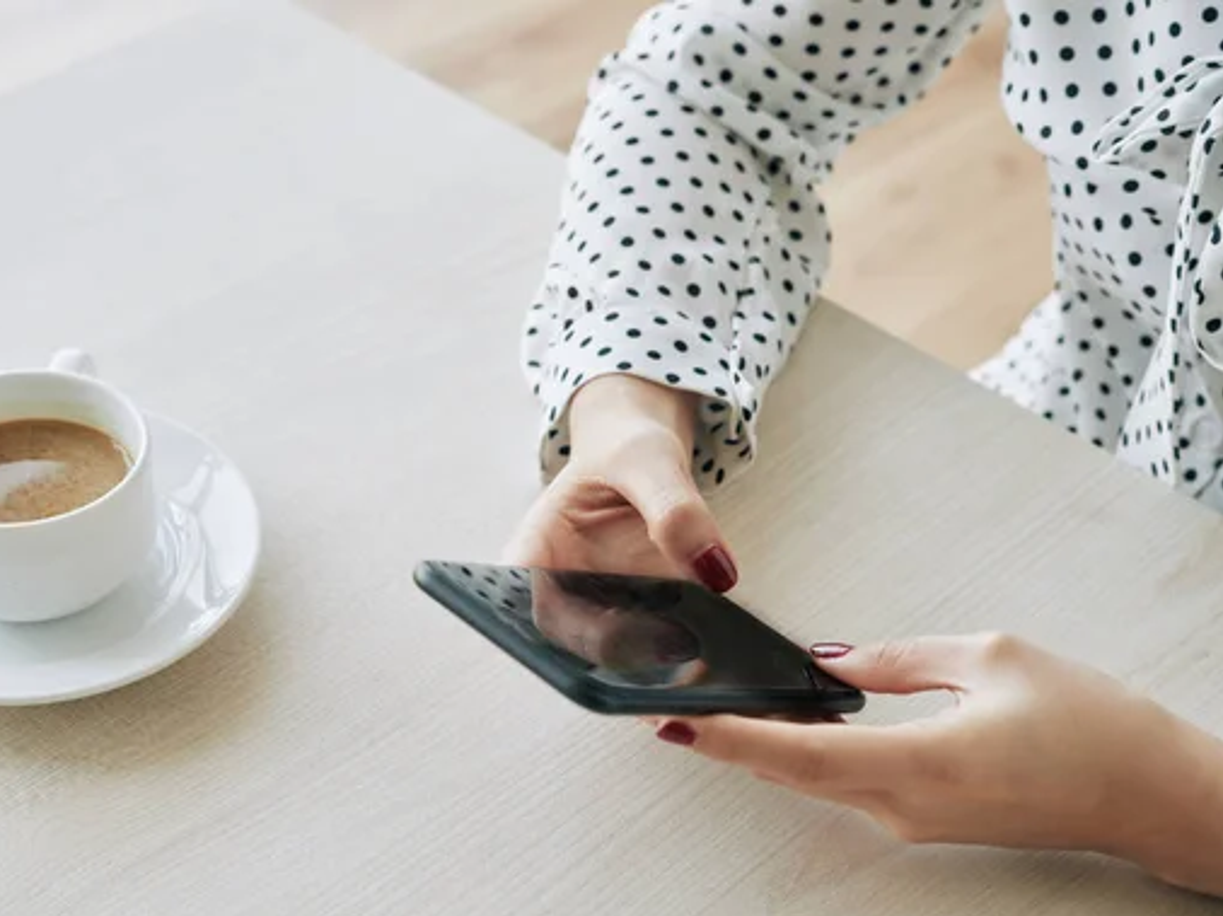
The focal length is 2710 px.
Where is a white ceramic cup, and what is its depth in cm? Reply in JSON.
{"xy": [35, 545], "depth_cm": 85.7}
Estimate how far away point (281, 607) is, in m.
0.912
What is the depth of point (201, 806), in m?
0.843
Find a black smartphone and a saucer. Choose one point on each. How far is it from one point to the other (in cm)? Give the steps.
Black smartphone: at (639, 644), depth ≈ 82.1 cm
Saucer: at (51, 648), depth ≈ 88.3 cm
Difference across the image ≈ 18.8 cm
Depth difference = 88.3 - 82.1 = 6.2 cm
Total distance = sqrt(difference across the image^2 + depth difference^2) = sqrt(18.8^2 + 6.2^2) = 19.8 cm
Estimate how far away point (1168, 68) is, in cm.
100.0
